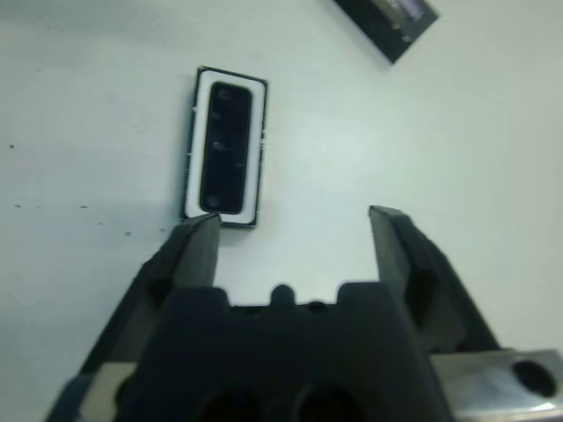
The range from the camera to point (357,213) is 221 mm.
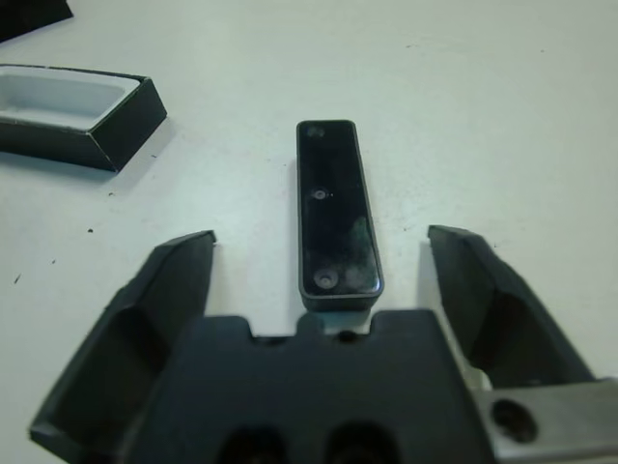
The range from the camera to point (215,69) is 192 mm.
